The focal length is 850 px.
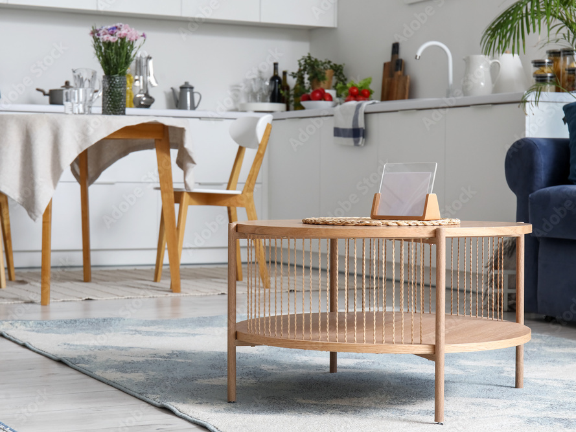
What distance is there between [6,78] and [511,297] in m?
3.48

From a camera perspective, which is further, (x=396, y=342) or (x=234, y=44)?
(x=234, y=44)

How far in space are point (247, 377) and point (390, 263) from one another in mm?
2581

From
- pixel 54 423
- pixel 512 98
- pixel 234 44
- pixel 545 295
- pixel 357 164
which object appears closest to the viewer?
pixel 54 423

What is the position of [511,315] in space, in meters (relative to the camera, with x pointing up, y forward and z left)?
(-0.39, 3.30, -0.86)

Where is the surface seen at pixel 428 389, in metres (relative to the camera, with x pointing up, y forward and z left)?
(-0.42, 2.08, -0.34)

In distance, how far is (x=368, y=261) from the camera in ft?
16.3

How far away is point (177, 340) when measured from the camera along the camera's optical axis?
271cm

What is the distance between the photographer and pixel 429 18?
5.05m

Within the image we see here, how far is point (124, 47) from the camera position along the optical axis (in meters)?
4.04

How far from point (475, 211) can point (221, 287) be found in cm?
128

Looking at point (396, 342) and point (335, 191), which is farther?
point (335, 191)

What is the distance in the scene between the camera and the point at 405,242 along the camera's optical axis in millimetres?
4442

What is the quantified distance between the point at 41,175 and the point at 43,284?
0.46 m

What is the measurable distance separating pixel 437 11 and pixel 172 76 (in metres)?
1.86

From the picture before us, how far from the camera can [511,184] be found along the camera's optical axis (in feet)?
10.7

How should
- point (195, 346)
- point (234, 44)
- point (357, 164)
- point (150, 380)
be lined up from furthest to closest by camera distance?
point (234, 44) > point (357, 164) > point (195, 346) > point (150, 380)

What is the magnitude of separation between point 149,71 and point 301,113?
1041 millimetres

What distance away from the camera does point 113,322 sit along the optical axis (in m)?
3.05

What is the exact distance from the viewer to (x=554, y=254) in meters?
3.06

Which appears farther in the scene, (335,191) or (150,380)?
(335,191)

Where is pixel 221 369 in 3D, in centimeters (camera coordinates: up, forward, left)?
(-41, 227, 18)

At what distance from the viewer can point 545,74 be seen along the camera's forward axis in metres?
3.70
